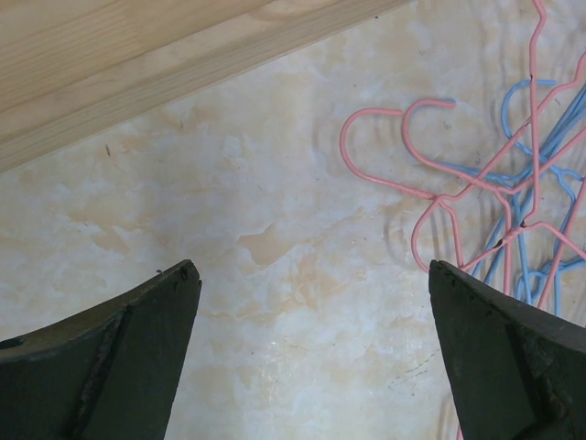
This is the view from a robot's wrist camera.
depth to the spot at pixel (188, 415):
299 mm
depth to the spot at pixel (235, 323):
303 mm
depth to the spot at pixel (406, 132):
314 mm
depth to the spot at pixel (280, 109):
307 mm
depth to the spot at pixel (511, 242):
320 mm
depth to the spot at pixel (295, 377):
306 mm
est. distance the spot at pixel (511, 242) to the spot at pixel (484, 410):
260 mm
